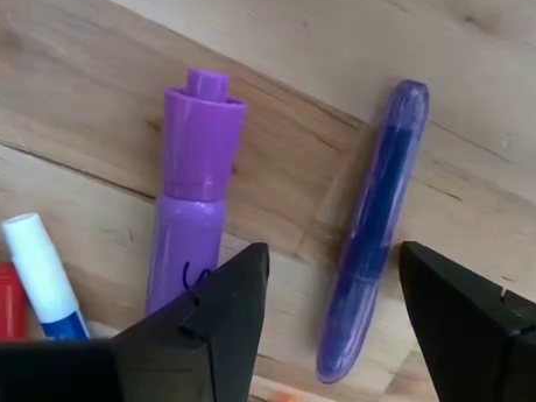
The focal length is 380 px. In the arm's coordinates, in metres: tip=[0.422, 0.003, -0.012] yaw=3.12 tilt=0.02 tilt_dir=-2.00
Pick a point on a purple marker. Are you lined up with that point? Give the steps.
Purple marker: at (203, 127)
Spot straight below the gripper: (338, 257)
Error right in the image ≈ -0.032 m
Error up in the image ≈ 0.040 m
Image right, in the arm's axes = (cos(yaw), sin(yaw)) = (cos(3.12), sin(3.12)) = (-1.000, 0.022)
Image up, in the arm's axes = (-sin(yaw), cos(yaw)) = (-0.022, -1.000)
Move = error right × image right + error up × image up = -0.032 × (-1.000, 0.022) + 0.040 × (-0.022, -1.000) = (0.031, -0.041) m
Target = tip + move = (0.422, 0.003) + (0.031, -0.041) = (0.453, -0.038) m
Length of the move = √(0.031² + (-0.041)²) = 0.051 m
Lined up (within 0.02 m)? 0.051 ≥ 0.02, so no
